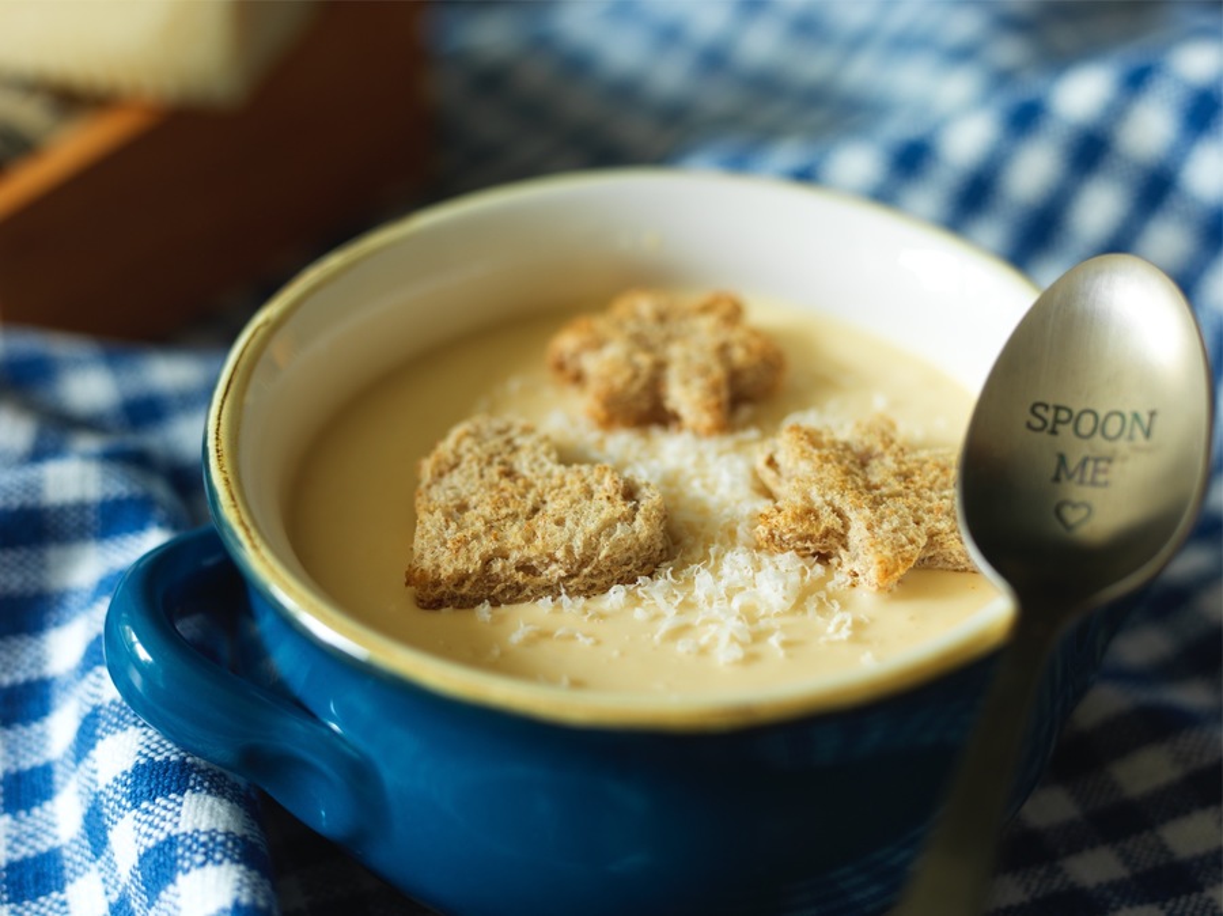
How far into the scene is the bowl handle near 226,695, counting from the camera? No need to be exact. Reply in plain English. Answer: It's roughly 27 centimetres from the lens.
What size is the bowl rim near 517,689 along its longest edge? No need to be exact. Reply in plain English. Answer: About 10 centimetres, I think.
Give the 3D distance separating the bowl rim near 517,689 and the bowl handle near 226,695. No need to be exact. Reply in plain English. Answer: My estimate is 5 centimetres.
